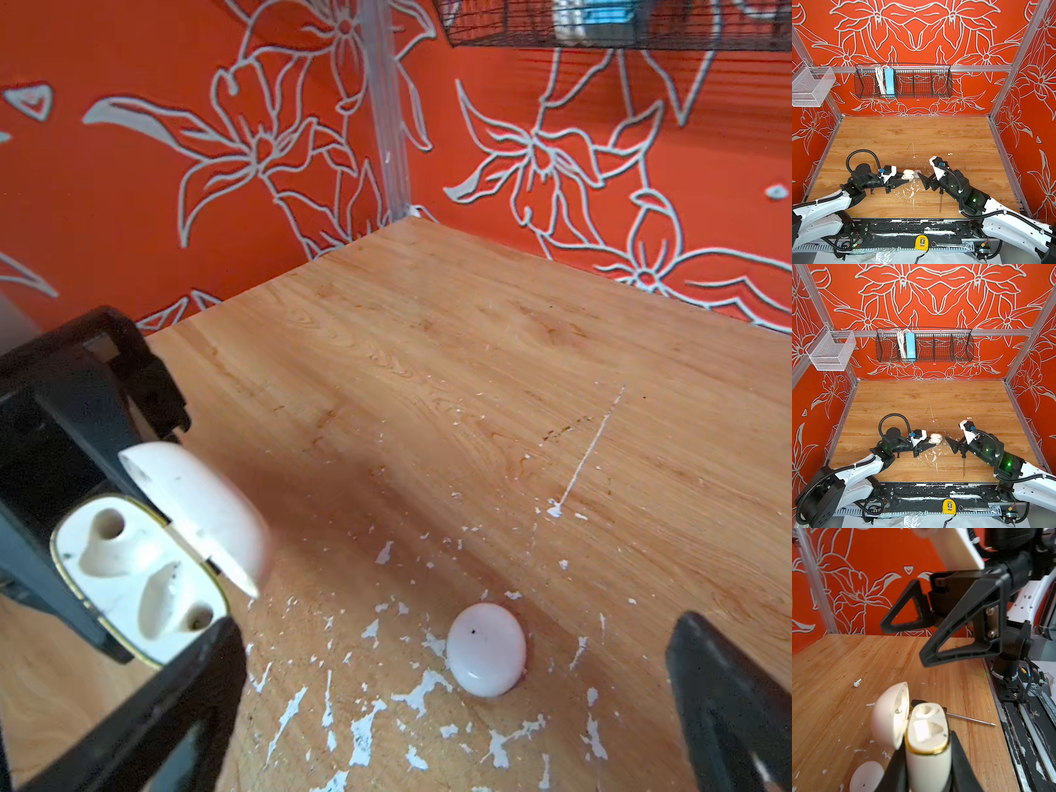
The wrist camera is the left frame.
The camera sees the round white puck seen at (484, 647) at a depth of 10.7 inches.
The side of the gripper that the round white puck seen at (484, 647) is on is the right.
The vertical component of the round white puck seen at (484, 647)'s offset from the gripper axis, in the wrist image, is 6.8 inches down.
